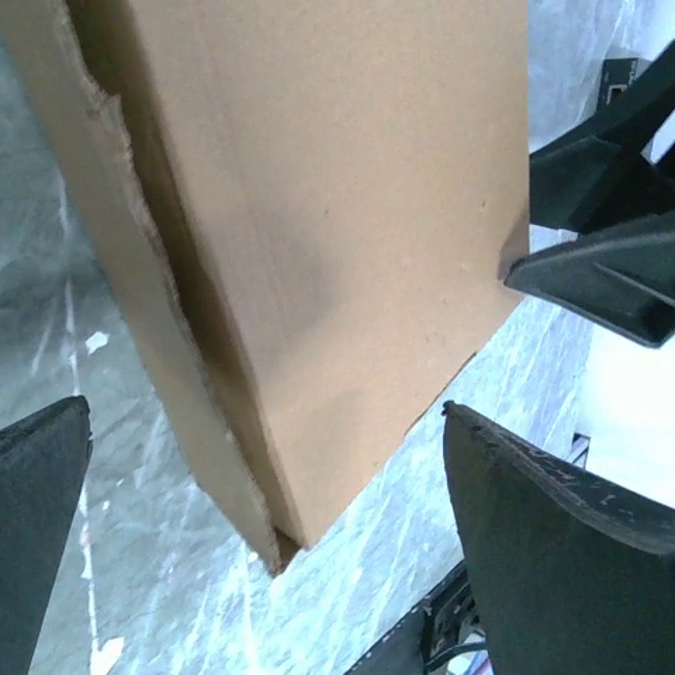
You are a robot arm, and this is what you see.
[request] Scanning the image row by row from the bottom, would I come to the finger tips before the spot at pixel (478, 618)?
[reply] No.
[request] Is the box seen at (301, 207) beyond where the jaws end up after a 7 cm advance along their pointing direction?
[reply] No.
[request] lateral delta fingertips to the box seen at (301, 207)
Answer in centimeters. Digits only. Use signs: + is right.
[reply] +0.9
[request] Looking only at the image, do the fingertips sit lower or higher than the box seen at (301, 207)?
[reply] Lower.
